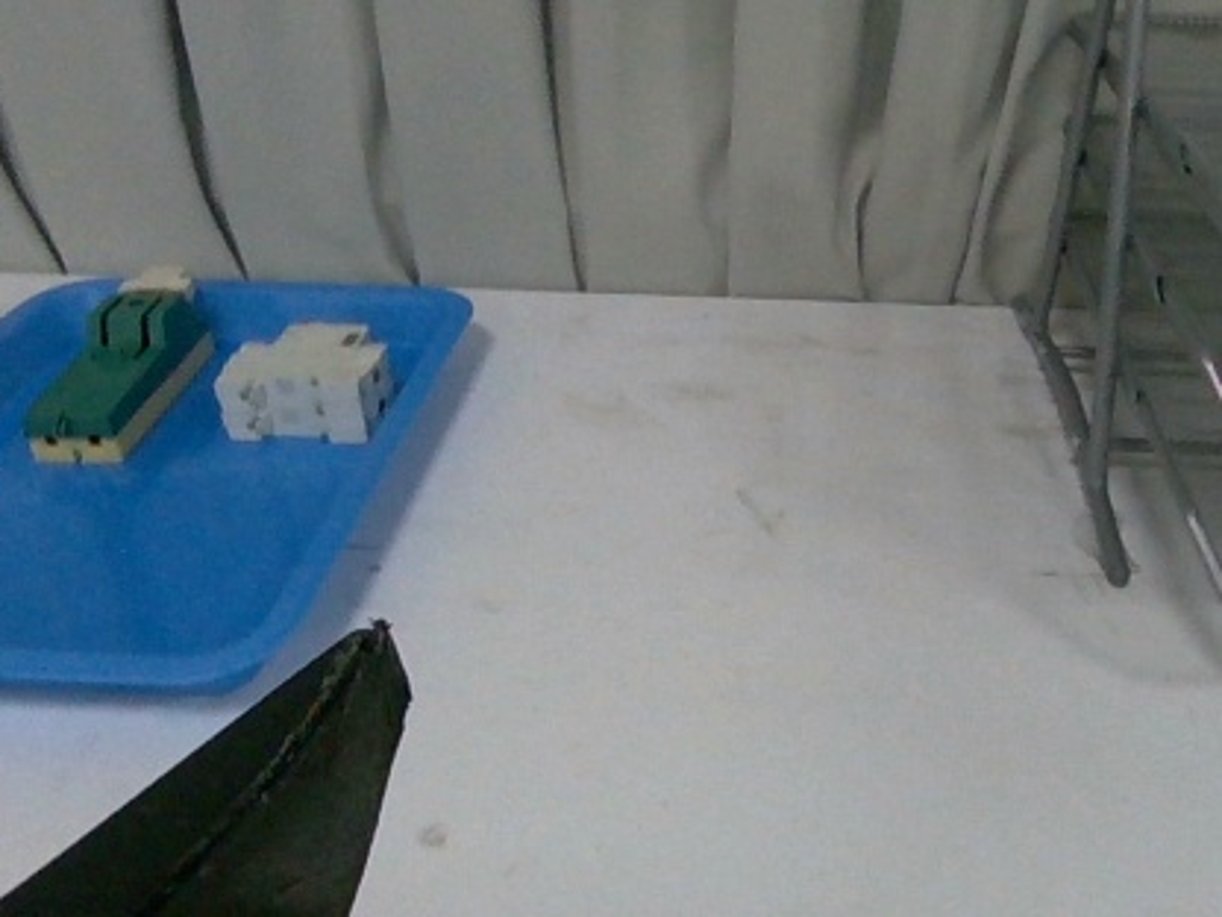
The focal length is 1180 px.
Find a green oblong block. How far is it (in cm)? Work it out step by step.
Position in the image: (118, 374)
Edges: (83, 347), (162, 412)
Span in the image = sqrt((162 - 83)**2 + (412 - 347)**2) = 102 px
Real span ~ 5.6 cm
Distance from the camera = focal length * real span / span in the image = 1180 * 5.6 / 102 = 64.8 cm
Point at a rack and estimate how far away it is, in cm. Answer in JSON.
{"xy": [1108, 260], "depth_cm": 53.7}
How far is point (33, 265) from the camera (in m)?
0.757
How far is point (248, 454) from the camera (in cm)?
59.2
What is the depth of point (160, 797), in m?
0.076
